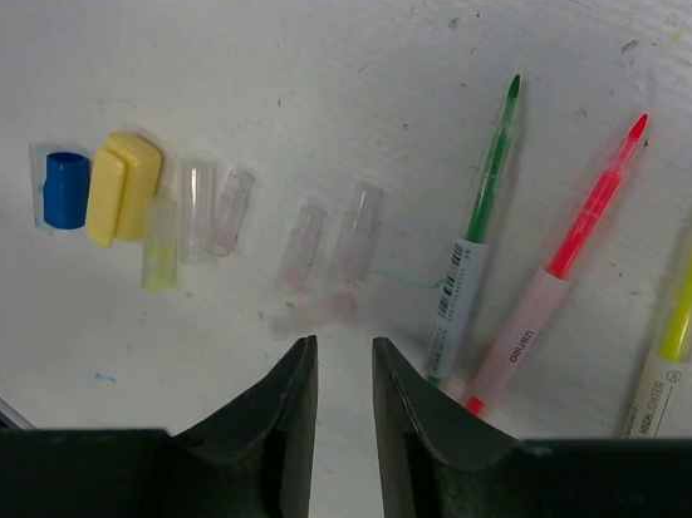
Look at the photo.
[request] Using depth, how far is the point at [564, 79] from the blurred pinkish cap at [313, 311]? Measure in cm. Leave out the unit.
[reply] 11.2
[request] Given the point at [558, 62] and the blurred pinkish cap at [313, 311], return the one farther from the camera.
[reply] blurred pinkish cap at [313, 311]
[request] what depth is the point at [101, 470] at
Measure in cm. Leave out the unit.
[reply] 3.3
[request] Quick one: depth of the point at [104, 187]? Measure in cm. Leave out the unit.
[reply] 18.9
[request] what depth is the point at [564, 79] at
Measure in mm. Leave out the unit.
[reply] 126
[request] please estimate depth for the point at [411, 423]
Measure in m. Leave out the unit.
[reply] 0.084
